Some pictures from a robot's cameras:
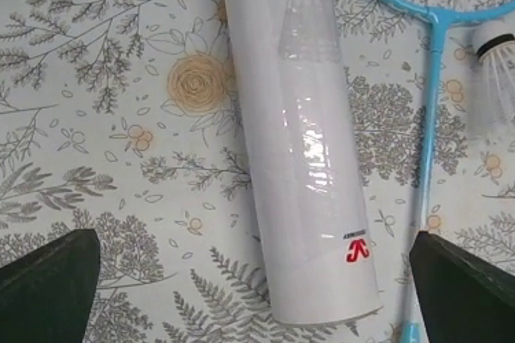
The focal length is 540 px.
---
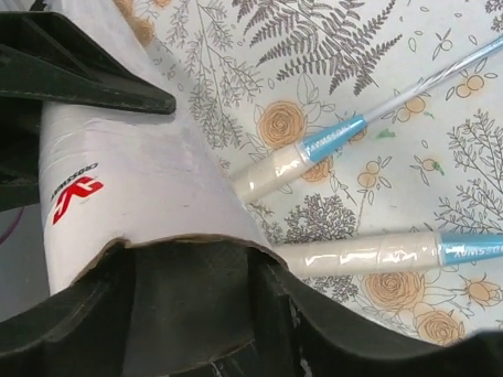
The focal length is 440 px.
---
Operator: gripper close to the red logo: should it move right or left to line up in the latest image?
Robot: left
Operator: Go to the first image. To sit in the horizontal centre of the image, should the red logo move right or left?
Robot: left
